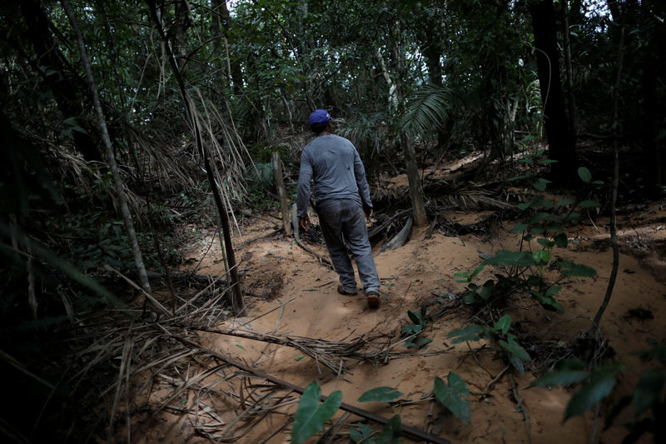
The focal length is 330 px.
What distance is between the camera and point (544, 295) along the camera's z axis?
6.93 ft

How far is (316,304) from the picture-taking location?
344cm

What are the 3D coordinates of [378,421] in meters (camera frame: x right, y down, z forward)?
(0.22, 0.95, 1.59)

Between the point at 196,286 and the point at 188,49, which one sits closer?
the point at 196,286

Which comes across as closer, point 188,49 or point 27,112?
point 27,112

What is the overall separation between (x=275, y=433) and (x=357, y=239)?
1.90 metres

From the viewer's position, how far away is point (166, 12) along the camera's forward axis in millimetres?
2695

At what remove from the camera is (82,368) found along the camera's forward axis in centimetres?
175

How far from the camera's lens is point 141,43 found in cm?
508

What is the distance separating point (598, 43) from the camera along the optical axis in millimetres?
4172

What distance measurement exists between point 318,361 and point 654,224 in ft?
11.4

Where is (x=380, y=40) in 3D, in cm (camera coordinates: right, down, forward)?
(76, -288, 529)

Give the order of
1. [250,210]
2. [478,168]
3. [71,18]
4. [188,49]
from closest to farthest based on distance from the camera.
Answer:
[71,18] < [478,168] < [250,210] < [188,49]

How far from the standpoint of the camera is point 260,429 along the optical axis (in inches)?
70.2

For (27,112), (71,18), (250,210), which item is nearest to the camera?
(71,18)

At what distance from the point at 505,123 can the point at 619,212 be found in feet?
5.78

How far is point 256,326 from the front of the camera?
2904 mm

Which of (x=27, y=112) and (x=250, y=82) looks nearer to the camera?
(x=27, y=112)

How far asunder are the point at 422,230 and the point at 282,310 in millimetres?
2284

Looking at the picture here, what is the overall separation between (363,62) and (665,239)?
490 centimetres

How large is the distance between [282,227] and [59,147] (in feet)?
10.9

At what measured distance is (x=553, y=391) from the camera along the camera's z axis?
1651 mm

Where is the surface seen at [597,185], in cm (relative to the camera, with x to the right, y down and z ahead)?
(310, -43, 390)
